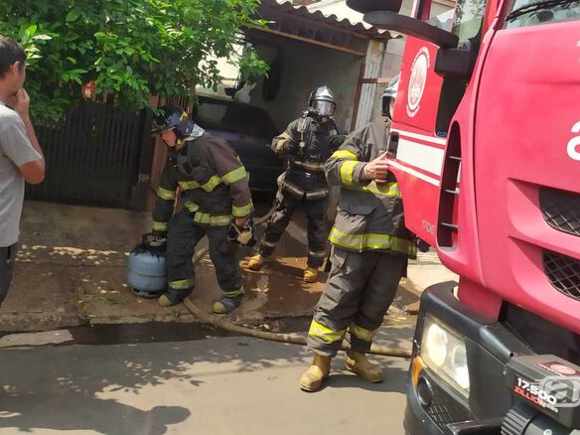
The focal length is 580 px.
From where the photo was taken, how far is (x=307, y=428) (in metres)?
3.00

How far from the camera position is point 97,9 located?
3630 millimetres

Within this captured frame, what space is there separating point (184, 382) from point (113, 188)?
3.68m

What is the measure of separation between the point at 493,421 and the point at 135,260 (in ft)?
11.3

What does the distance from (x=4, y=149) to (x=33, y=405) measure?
128 cm

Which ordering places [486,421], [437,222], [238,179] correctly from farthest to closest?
1. [238,179]
2. [437,222]
3. [486,421]

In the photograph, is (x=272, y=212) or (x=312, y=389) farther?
(x=272, y=212)

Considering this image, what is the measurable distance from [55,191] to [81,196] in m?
0.27

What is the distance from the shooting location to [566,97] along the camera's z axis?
1.50m

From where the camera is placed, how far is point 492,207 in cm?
171

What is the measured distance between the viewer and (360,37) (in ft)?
25.0

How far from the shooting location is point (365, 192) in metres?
3.29

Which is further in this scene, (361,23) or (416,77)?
(361,23)

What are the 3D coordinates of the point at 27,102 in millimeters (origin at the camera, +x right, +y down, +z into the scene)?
(-1261, -552, 2839)

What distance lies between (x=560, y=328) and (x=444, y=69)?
3.28 feet

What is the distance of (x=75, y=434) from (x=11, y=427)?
0.29m

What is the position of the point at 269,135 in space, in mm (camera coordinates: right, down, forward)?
(-289, -1177, 8319)

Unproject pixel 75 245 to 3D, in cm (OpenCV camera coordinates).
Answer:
(-201, 27, 553)

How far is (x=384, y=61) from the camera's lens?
310 inches

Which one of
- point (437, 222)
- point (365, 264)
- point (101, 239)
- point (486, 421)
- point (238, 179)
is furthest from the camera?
point (101, 239)

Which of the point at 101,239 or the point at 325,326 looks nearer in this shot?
the point at 325,326

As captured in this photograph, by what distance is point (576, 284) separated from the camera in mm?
1523

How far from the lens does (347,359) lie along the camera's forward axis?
12.2 feet
